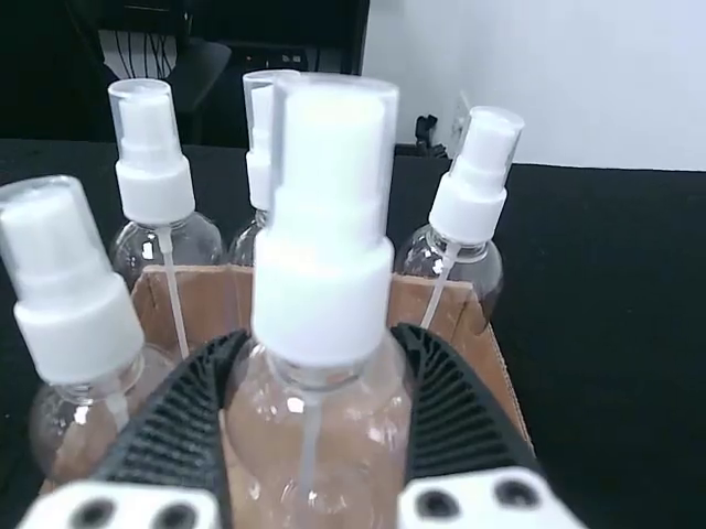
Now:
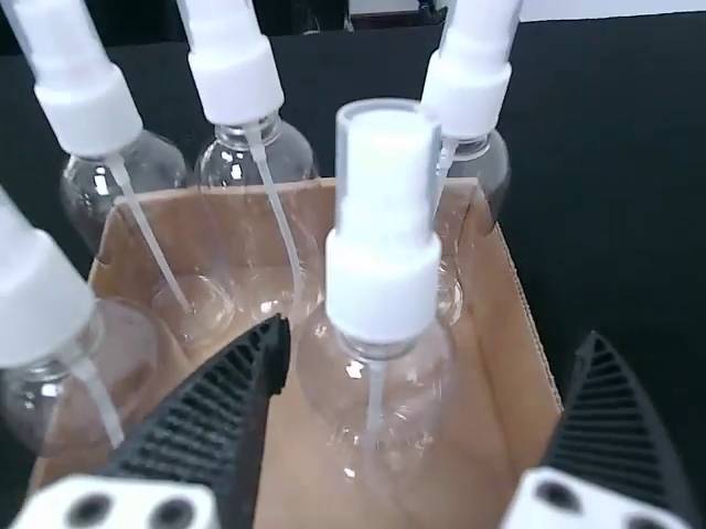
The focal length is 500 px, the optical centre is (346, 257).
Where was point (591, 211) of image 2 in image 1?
[569, 327]
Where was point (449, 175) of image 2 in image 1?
[449, 278]
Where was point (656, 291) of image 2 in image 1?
[629, 406]
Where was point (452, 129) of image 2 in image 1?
[456, 234]
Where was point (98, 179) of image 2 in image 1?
[147, 245]
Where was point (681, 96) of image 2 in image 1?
[646, 236]
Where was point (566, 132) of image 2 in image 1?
[546, 257]
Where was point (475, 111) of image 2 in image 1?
[475, 223]
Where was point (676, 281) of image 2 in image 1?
[647, 398]
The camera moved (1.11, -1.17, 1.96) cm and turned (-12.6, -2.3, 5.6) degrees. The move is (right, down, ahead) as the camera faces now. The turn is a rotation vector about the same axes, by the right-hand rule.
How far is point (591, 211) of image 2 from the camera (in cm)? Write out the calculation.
Same point in image 1: (569, 327)
Lens distortion: small
With the camera's turn undone = (569, 327) rotated by (12.6, 2.3, -5.6) degrees = (594, 193)
Parallax in y = 193 − 211 = -18 px
Pixels from centre = 193 − 257 = -64 px
Depth = (focal length × move down − pixels from centre × move ahead) / parallax = (500 × (-1.17) − (-64) × 1.96) / (-18) = (-585 − (-125.44)) / (-18) = -459.56 / (-18) = 25.5 cm
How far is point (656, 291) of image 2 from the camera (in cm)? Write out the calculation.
Same point in image 1: (629, 406)
Lens distortion: small
With the camera's turn undone = (629, 406) rotated by (12.6, 2.3, -5.6) degrees = (654, 266)
Parallax in y = 266 − 291 = -25 px
Pixels from centre = 266 − 257 = 9 px
Depth = (focal length × move down − pixels from centre × move ahead) / parallax = (500 × (-1.17) − 9 × 1.96) / (-25) = (-585 − 17.64) / (-25) = -602.64 / (-25) = 24.1 cm
